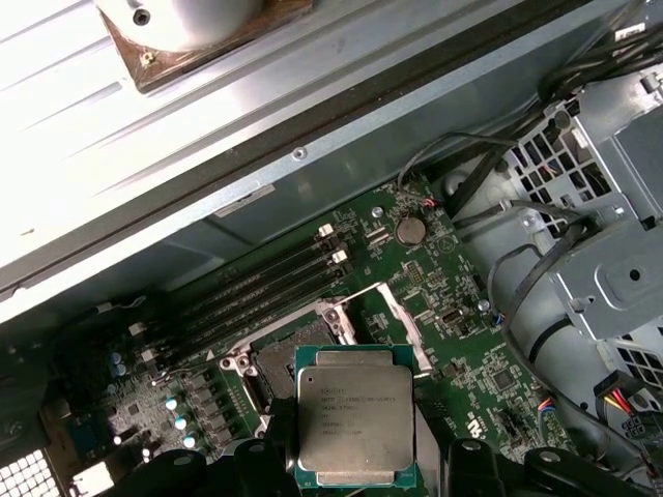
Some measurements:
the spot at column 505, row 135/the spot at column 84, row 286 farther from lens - the spot at column 505, row 135
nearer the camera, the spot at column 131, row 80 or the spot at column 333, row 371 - the spot at column 333, row 371
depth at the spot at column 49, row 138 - 12.9 inches
